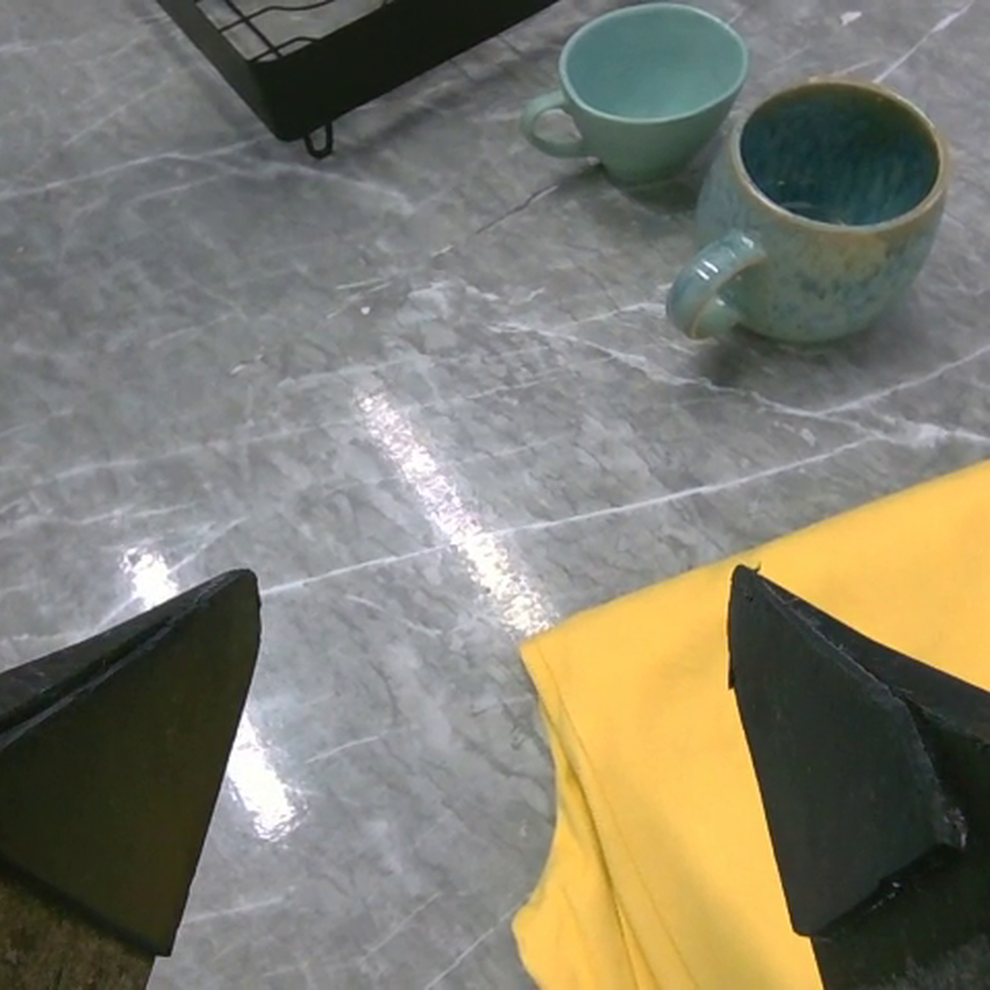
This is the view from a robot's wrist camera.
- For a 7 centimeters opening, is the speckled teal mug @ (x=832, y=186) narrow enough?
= no
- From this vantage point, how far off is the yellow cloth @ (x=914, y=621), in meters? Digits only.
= 0.314
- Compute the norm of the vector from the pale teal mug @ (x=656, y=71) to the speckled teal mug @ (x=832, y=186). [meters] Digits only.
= 0.116
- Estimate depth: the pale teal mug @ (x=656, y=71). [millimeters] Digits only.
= 439
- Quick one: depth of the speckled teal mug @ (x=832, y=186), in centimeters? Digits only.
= 40.7
